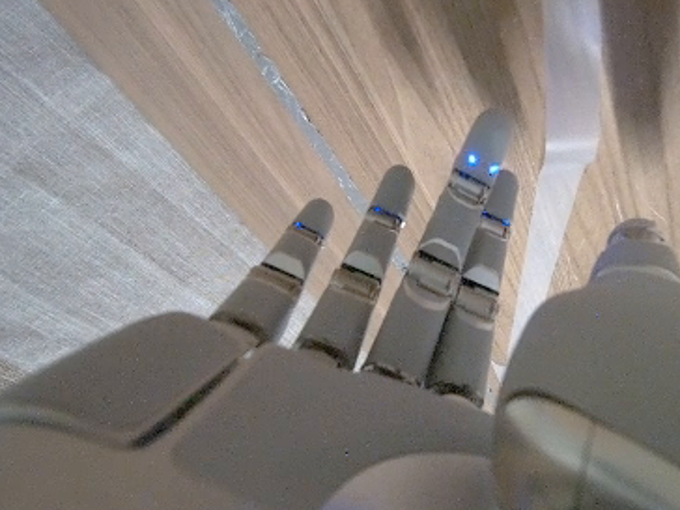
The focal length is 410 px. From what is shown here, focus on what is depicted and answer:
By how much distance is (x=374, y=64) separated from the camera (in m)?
0.21

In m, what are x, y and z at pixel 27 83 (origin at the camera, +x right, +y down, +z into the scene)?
(-0.256, -0.135, 0.445)

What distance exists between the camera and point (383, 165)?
26.6 cm

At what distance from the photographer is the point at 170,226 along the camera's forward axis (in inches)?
20.33

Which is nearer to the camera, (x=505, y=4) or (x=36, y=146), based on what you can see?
(x=505, y=4)

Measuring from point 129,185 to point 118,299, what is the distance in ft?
0.35

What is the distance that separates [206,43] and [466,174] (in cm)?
23.7

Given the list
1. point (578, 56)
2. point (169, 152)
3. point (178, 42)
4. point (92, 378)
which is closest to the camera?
point (92, 378)

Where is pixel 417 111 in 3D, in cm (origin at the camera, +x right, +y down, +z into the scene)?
(4.1, -6.7, 21.0)

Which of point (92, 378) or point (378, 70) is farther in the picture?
point (378, 70)

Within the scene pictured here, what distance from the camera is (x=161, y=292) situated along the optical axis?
1.690ft

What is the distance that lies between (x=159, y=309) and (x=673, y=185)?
0.50 m

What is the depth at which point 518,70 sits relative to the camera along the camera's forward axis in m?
0.15

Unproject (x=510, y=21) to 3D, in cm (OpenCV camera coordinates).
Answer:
(6.3, -7.9, 14.4)

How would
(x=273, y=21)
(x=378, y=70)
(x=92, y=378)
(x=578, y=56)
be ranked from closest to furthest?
(x=92, y=378) → (x=578, y=56) → (x=378, y=70) → (x=273, y=21)

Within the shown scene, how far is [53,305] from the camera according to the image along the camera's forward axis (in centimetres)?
46.4

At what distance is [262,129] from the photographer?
0.34m

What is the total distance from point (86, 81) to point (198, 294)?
0.22 meters

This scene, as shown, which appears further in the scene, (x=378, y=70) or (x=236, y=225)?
(x=236, y=225)

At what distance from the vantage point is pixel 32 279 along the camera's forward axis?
1.497 feet

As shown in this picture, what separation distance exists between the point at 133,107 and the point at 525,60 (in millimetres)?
438

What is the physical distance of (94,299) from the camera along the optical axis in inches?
18.93

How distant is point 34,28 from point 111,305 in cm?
23.3
